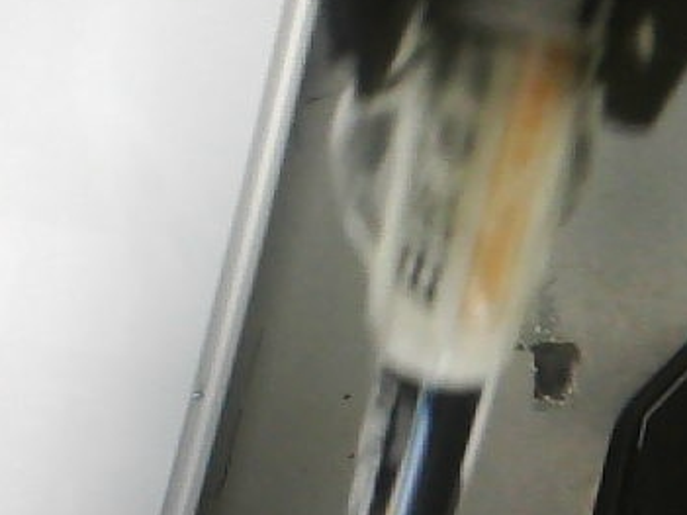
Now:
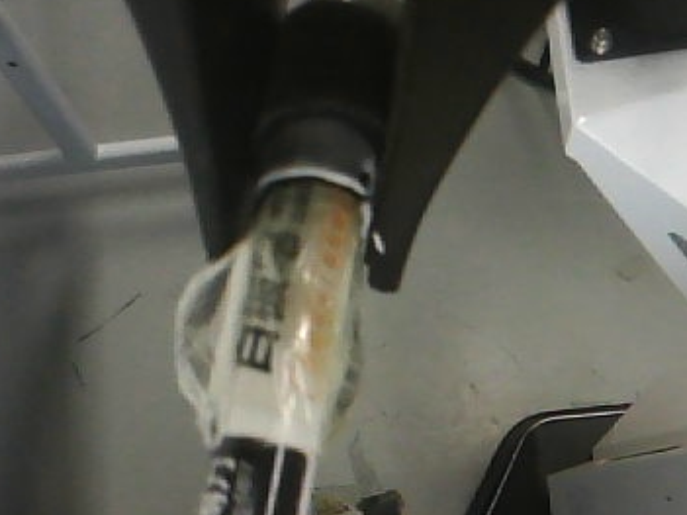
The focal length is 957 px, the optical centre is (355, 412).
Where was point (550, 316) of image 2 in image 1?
out of view
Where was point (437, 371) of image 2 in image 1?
[656, 239]
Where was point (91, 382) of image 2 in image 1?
[308, 151]
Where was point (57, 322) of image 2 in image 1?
hidden
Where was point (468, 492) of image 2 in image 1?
[648, 369]
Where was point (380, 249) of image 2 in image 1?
moved
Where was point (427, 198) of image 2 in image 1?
moved
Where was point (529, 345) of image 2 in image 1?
out of view
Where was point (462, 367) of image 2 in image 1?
[684, 243]
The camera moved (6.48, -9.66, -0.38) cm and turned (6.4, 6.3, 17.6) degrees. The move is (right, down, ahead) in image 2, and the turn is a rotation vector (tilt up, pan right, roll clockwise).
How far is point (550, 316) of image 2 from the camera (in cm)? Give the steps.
Same point in image 1: out of view, so can't triangulate
Depth ≈ 111.8 cm
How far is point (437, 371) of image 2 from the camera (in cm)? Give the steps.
Same point in image 1: (656, 239)
Lens distortion: small
Without the rotation = (656, 239) rotated by (-6.4, -6.3, -17.6) degrees = (494, 286)
Disparity in y = 286 - 371 = -85 px
Pixels from centre = 286 - 412 = -126 px
Depth = (focal length × move down - pixels from centre × move ahead) / disparity = (957 × (-9.66) - (-126) × (-0.38)) / (-85) = (-9244.62 - 47.88) / (-85) = -9292.5 / (-85) = 109.3 cm
